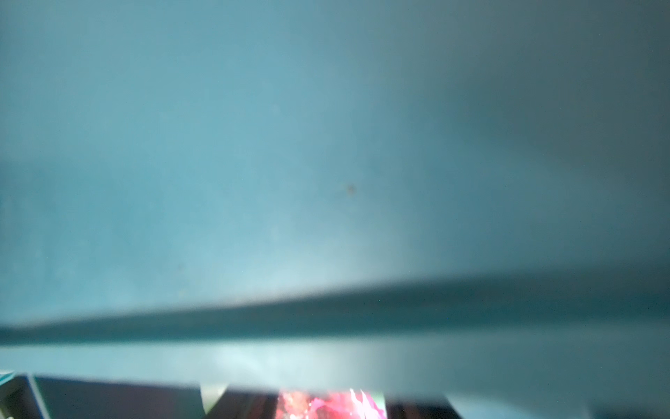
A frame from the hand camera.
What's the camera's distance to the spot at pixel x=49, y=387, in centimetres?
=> 8.9
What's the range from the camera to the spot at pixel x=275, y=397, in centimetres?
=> 7.8
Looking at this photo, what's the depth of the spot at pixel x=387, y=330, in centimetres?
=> 3.1
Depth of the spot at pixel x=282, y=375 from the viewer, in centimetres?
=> 3.5
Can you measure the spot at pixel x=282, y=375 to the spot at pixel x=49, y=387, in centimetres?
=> 12.0
